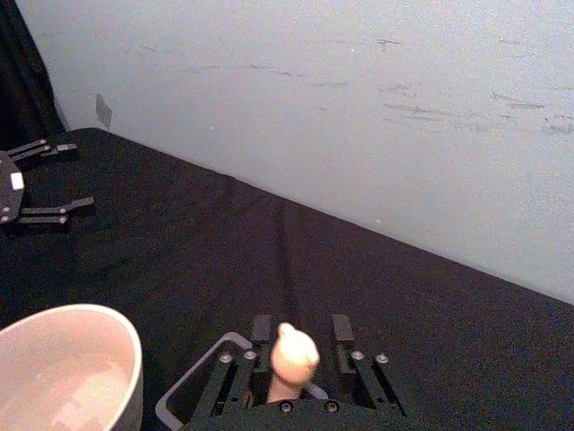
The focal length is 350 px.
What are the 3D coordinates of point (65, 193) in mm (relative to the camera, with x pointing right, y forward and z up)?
(-350, 561, 36)

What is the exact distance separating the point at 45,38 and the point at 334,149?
701 mm

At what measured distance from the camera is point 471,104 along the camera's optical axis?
31.8 cm

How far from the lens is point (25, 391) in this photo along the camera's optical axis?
26.7 cm

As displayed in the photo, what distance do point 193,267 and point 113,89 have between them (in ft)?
1.508

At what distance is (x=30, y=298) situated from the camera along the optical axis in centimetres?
37.9

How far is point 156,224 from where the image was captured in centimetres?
47.8

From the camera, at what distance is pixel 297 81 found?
41.7 centimetres

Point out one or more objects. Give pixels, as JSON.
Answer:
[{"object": "stirring spoon", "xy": [295, 356]}]

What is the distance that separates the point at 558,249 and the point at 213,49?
46.1 centimetres

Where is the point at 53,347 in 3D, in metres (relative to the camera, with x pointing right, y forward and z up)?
(-0.183, 0.277, -0.104)

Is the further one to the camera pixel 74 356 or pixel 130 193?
pixel 130 193

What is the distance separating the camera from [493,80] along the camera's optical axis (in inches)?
11.74

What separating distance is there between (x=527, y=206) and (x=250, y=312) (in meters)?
0.285

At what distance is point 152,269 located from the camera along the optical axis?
407 millimetres

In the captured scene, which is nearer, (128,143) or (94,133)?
(128,143)

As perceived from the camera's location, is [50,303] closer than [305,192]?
Yes

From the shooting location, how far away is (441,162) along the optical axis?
1.182 feet
